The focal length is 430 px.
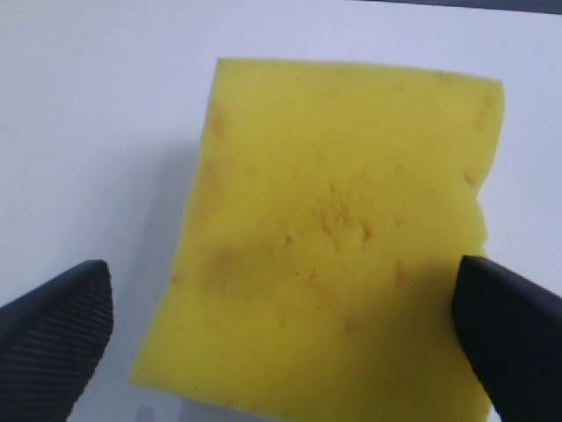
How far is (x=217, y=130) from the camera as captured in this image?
15.6 cm

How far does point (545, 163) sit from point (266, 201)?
146mm

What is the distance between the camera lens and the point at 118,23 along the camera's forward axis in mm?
278

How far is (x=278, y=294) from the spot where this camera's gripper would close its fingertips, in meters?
0.011

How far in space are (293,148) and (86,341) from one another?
85 mm

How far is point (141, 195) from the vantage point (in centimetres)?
22.5

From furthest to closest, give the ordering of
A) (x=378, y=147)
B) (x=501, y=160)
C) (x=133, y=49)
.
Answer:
(x=133, y=49) → (x=501, y=160) → (x=378, y=147)

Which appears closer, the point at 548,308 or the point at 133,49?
the point at 548,308

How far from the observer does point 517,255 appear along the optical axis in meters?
0.191

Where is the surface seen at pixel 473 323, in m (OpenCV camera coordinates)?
(0.050, 0.034, 0.112)

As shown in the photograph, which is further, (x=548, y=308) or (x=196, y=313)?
(x=196, y=313)

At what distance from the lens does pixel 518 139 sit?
214mm

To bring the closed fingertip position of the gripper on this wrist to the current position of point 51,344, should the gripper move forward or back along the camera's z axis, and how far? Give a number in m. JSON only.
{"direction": "back", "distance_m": 0.027}

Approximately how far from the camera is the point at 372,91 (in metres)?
0.155

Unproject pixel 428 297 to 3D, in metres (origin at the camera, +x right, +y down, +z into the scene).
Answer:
(0.043, 0.031, 0.126)

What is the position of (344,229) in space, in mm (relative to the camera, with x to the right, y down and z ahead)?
(21, 12, 137)

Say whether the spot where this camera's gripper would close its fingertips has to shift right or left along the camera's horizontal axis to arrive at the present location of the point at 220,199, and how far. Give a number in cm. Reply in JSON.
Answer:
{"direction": "left", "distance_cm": 2.1}

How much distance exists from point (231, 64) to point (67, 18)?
0.596ft

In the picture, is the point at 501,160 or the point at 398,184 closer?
the point at 398,184

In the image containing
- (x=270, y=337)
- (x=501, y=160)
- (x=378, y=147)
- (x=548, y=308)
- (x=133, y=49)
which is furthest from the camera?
(x=133, y=49)

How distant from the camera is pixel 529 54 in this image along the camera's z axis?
0.233 meters

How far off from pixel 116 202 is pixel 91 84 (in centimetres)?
8.2

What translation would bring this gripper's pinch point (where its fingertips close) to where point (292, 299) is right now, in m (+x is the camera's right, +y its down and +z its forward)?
(0.002, 0.000, 0.010)

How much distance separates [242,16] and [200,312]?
0.200 metres

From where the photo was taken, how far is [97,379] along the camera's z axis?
0.625 feet

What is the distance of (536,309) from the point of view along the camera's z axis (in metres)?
0.089
